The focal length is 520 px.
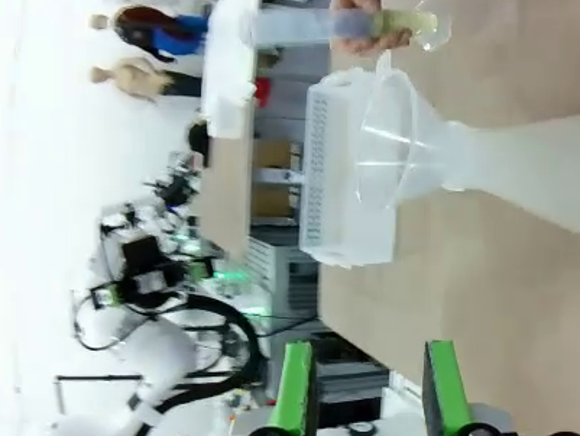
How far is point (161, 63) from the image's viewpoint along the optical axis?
455.4 cm

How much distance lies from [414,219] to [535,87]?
272 mm

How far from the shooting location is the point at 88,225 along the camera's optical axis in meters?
4.48

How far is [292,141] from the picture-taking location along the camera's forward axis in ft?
13.37

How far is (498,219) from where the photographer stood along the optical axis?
0.53 meters

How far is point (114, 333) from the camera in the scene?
68.6cm

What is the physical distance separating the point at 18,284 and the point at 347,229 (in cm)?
423.5

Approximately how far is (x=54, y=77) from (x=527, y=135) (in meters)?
4.68

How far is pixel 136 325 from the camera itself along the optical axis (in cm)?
72.1

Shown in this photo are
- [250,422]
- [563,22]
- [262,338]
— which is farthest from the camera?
[262,338]

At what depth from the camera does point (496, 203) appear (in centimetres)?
53.5

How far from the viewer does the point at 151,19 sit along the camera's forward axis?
392.0 cm

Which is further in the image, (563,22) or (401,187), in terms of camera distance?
(563,22)

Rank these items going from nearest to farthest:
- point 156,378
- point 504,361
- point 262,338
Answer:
point 504,361, point 156,378, point 262,338

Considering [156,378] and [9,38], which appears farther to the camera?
[9,38]

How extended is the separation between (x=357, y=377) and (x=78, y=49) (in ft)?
12.58

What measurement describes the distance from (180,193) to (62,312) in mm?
3038

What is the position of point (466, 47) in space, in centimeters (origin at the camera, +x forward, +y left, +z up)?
(59.2, -21.2, 21.1)

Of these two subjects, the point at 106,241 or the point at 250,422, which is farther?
the point at 106,241

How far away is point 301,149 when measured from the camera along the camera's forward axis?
400.6cm

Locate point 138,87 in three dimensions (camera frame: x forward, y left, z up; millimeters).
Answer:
(4466, 1374, 1154)

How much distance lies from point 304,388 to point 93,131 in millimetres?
4729

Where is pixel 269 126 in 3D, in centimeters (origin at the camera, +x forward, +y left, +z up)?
(417.3, 17.0, 73.1)
